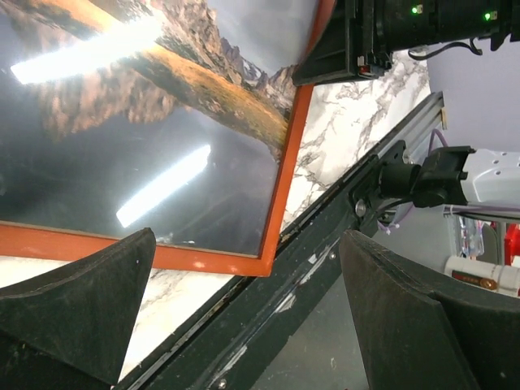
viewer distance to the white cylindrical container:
30.1 inches
